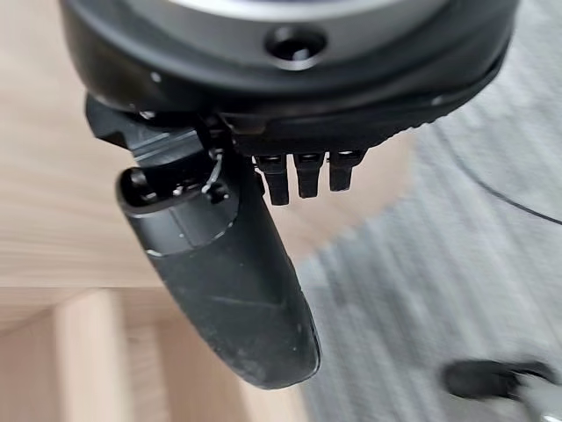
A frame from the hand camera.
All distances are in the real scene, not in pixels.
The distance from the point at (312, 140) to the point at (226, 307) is 57 millimetres.
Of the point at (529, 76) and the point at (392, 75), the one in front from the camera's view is the point at (392, 75).
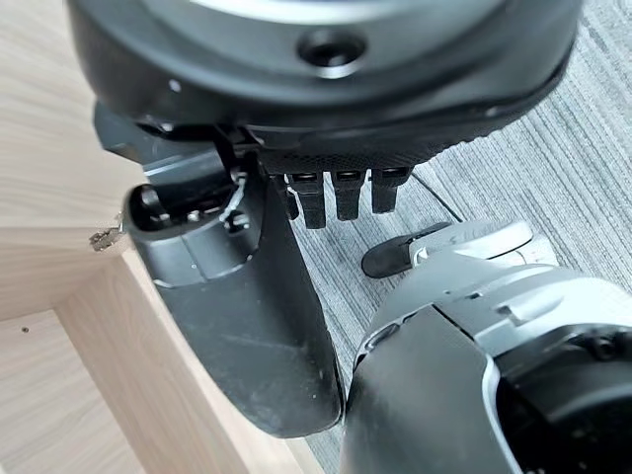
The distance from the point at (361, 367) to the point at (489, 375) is 55 millimetres.
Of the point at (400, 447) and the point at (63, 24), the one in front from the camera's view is the point at (400, 447).
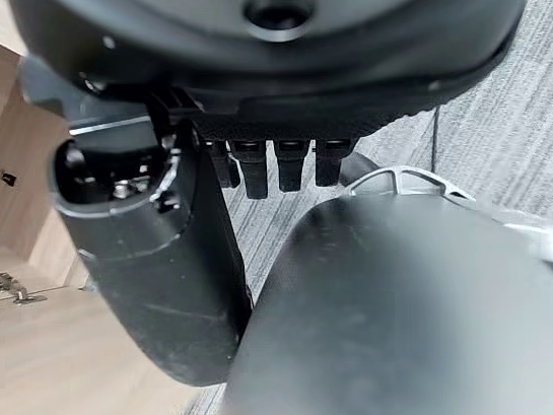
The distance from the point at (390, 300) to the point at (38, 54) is 74 millimetres.
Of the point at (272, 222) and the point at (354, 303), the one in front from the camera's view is the point at (354, 303).
